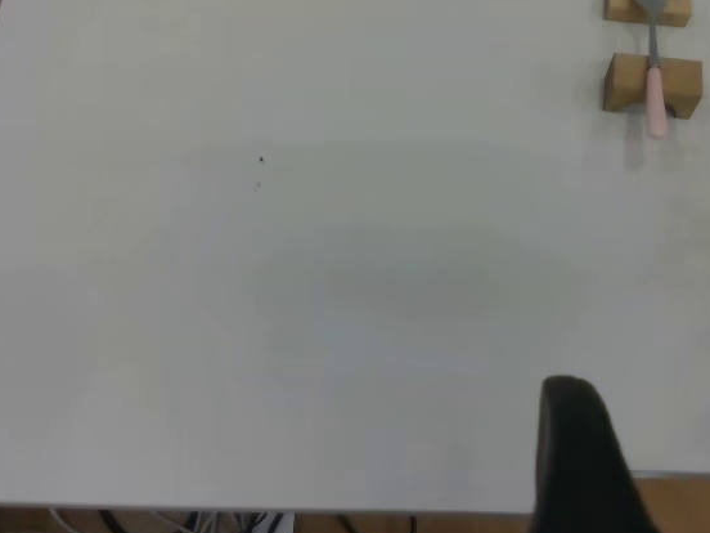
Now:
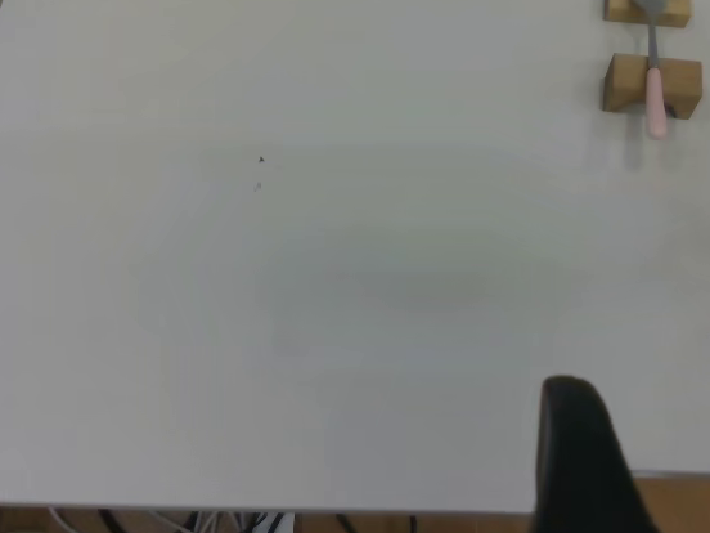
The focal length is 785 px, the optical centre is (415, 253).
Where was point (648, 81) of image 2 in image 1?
[649, 81]
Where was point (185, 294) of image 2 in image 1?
[184, 293]
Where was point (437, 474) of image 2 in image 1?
[436, 474]
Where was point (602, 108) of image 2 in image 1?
[602, 108]
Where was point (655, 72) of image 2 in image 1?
[655, 72]
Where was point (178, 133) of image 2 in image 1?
[177, 132]
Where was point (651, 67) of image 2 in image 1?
[651, 67]
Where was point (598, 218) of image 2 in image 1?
[598, 218]
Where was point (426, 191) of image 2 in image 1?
[425, 190]
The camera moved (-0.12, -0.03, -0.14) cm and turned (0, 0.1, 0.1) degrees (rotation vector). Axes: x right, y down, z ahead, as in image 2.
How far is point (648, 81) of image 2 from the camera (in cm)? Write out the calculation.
In image 1: (649, 81)
Lens distortion: small
With the camera's turn undone = (649, 81) rotated by (0, -0.1, -0.1) degrees = (647, 81)
Parallax in x = 647 - 648 = -1 px, too small to triangulate
Depth ≈ 53.2 cm
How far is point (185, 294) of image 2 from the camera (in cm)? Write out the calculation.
In image 1: (184, 293)
Lens distortion: small
With the camera's turn undone = (184, 293) rotated by (0, -0.1, -0.1) degrees = (183, 293)
Parallax in x = 183 - 185 = -2 px, too small to triangulate
Depth ≈ 50.9 cm
